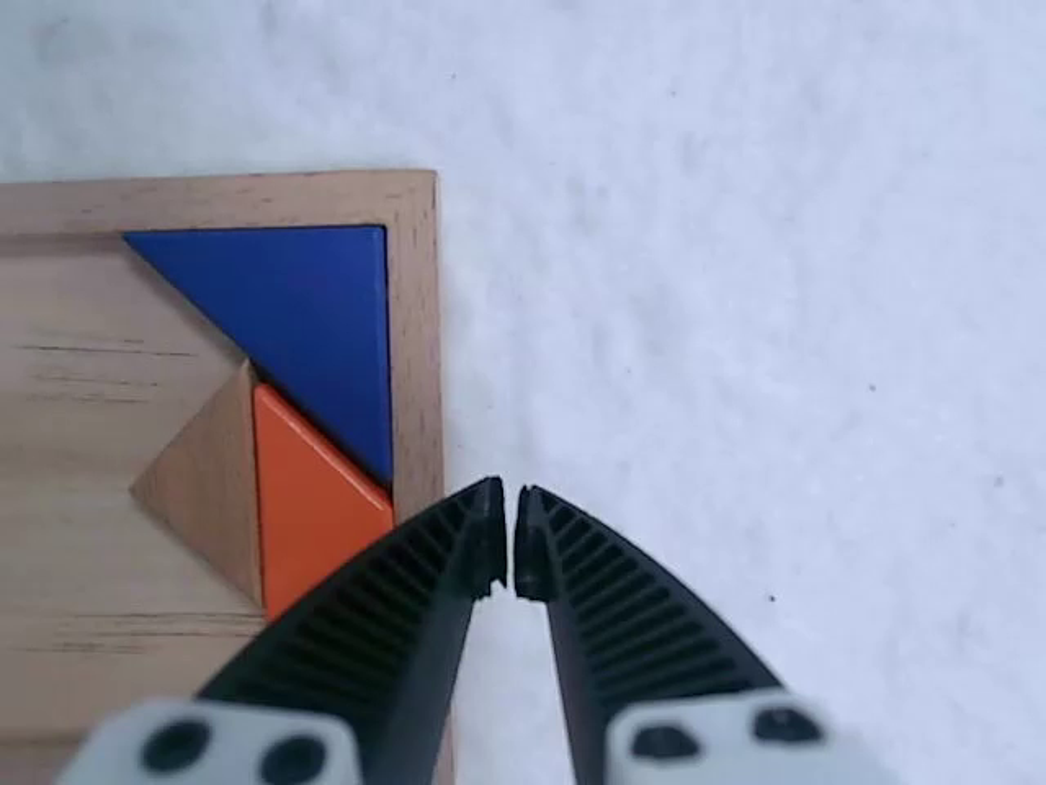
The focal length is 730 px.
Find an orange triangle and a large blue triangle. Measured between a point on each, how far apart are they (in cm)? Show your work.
Orange triangle: pixel (321, 511), depth ≈ 13.9 cm
Large blue triangle: pixel (296, 295), depth ≈ 13.6 cm
Offset in the image plane ≈ 4.0 cm
Depth offset = 13.9 − 13.6 = 0.3 cm
Distance = √(offset in the image plane² + depth offset²) = √(4.0² + 0.3²) = 4.0 cm
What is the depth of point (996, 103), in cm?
14.4
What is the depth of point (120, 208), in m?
0.136
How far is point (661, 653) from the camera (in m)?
0.089
